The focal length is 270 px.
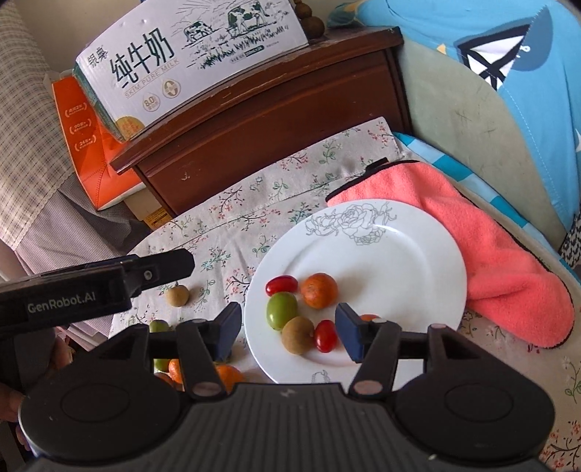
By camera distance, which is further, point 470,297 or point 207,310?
point 207,310

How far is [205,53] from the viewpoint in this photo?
33.4 centimetres

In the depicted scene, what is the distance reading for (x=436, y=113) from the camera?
32.6 cm

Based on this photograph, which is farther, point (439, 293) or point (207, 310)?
point (207, 310)

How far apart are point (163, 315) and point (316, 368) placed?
0.742ft

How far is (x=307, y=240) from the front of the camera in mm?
292

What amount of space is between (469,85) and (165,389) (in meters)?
0.35

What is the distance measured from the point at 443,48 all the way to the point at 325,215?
25.0cm

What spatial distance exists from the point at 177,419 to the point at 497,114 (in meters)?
0.33

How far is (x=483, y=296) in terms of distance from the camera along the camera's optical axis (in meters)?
0.17

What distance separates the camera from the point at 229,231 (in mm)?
390

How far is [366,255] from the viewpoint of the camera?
0.25 m

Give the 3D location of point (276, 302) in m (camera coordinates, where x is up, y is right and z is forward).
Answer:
(-0.057, -0.012, 0.230)

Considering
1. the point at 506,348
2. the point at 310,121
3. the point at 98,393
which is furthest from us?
the point at 310,121

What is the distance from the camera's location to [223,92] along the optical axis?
1.068 ft

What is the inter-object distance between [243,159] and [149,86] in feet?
0.66

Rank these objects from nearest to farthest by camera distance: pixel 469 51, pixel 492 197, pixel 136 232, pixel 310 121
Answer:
pixel 469 51
pixel 492 197
pixel 310 121
pixel 136 232

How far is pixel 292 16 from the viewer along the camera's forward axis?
318 millimetres

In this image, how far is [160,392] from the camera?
5.0 cm

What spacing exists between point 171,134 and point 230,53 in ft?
0.51

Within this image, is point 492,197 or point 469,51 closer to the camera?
point 469,51

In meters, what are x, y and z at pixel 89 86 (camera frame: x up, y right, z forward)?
(0.260, -0.340, 0.318)

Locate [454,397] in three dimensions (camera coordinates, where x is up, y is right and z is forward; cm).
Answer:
(-3.7, 3.8, 4.6)
